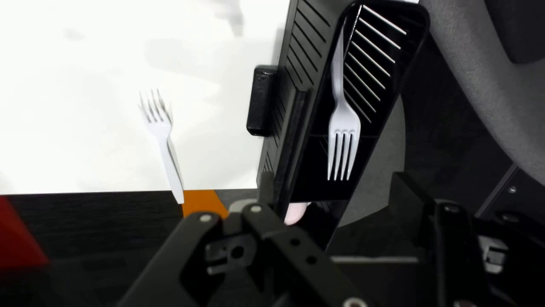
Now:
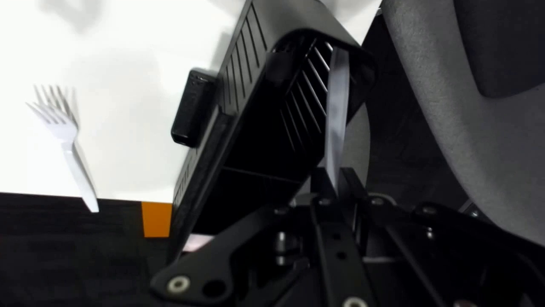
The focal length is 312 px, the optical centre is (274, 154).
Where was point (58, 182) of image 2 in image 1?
[153, 178]
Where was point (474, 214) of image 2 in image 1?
[512, 190]
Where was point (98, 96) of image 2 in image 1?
[189, 94]
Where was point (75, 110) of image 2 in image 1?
[170, 109]
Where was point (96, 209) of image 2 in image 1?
[182, 201]
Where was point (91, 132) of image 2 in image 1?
[182, 128]
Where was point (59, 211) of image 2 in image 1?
[108, 230]
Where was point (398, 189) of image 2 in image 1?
[430, 172]
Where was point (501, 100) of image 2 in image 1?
[532, 64]
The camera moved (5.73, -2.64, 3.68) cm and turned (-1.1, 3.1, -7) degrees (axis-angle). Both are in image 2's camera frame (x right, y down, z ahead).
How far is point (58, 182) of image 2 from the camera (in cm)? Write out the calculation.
Match in image 1: (153, 178)
Lens distortion: small
Without the rotation = (153, 178) rotated by (1.1, -3.1, 7) degrees = (132, 156)
Disparity in x = 132 - 58 = 74 px
Pixels from centre = 132 - 274 = -142 px
Depth = (focal length × move right - pixels from centre × move ahead) / disparity = (312 × 5.73 - (-142) × 3.68) / 74 = (1787.76 - (-522.56)) / 74 = 2310.32 / 74 = 31.2 cm
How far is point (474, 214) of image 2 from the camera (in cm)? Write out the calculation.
Match in image 1: (512, 190)
Lens distortion: small
Without the rotation = (512, 190) rotated by (1.1, -3.1, 7) degrees = (480, 209)
Disparity in x = 480 - 474 = 6 px, too small to triangulate
Estimated depth ≈ 172.4 cm
